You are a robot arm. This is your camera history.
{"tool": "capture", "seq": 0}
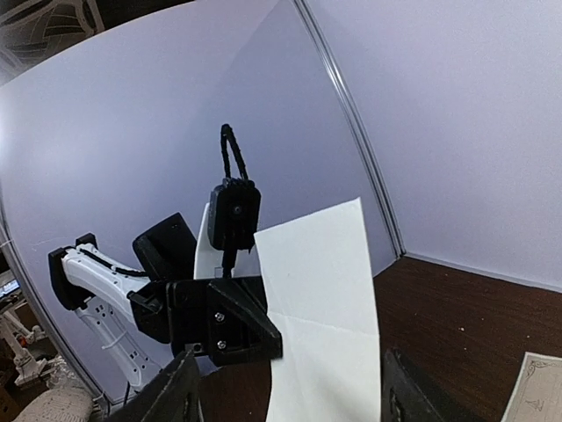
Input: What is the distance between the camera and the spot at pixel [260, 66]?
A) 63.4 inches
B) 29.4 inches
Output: B
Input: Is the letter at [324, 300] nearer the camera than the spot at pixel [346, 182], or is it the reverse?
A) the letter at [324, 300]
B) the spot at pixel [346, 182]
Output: A
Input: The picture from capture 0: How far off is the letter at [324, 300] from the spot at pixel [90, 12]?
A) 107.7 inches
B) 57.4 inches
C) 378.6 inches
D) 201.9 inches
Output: A
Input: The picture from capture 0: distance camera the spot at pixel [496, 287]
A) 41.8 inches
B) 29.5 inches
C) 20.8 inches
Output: C
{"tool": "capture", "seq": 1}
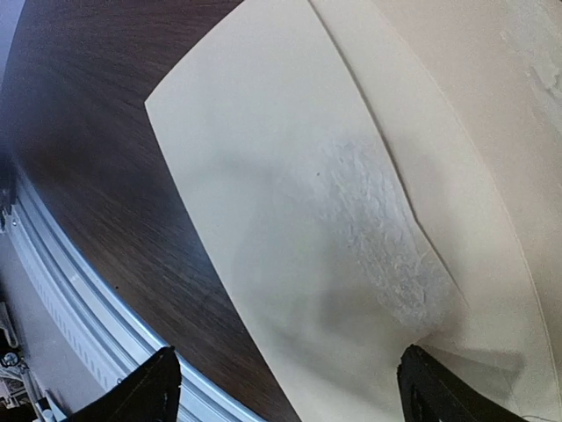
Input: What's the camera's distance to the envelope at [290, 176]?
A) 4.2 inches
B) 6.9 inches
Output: A
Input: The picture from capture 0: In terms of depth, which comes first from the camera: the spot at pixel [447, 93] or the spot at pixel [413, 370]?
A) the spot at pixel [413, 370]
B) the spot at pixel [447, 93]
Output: A
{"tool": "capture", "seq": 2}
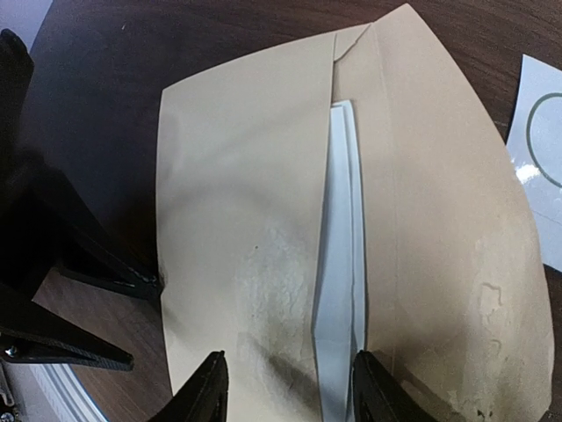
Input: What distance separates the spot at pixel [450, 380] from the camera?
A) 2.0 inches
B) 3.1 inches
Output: B
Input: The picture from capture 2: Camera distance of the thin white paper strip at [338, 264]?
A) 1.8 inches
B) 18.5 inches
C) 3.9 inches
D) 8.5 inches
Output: C
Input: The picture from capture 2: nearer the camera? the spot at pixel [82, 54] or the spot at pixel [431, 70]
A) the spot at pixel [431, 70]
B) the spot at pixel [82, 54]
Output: A
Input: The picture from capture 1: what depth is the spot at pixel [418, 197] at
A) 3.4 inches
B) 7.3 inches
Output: A
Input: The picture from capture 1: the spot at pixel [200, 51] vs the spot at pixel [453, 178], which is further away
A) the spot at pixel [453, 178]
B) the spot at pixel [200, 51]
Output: B
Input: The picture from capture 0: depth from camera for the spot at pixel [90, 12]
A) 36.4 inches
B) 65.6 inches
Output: B
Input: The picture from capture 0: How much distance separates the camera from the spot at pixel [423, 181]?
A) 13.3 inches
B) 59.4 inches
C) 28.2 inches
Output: C
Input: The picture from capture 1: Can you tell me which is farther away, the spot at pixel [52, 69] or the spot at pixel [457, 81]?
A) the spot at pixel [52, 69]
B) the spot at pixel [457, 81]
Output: A
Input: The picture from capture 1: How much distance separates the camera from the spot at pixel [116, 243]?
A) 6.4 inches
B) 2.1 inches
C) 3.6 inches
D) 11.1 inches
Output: A
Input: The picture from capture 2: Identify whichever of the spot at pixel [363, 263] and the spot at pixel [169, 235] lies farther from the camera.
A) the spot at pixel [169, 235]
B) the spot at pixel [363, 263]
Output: A
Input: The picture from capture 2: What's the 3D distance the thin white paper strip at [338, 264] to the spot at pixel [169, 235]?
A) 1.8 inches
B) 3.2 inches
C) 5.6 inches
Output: B
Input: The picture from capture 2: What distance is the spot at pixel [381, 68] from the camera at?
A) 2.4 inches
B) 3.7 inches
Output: B
